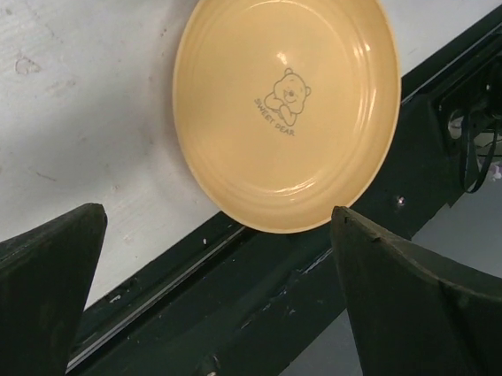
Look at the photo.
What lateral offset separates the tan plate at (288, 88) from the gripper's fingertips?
0.048 m to the right
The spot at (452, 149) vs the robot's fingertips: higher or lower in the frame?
Higher
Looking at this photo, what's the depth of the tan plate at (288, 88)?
About 0.292 m
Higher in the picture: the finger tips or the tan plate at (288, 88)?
The tan plate at (288, 88)
